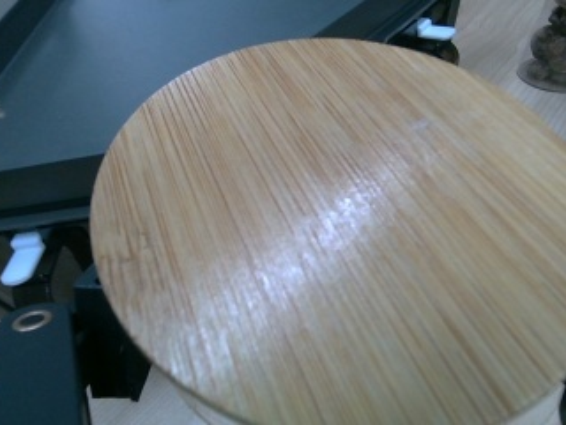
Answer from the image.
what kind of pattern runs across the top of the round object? fine, straight grain lines
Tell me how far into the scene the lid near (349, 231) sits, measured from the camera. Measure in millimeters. 69
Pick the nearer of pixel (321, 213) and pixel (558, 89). pixel (321, 213)
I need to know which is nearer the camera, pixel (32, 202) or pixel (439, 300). pixel (439, 300)
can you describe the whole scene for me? a round, light tan disc with a shiny top fills most of the view, and it looks like the lid of a container. behind it on the left is a dark tray-like thing with small pale blue tabs near it, and black parts poke in at the lower left. a small brown ornament-like object sits on the pale surface at the top right.
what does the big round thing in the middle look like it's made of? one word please bamboo
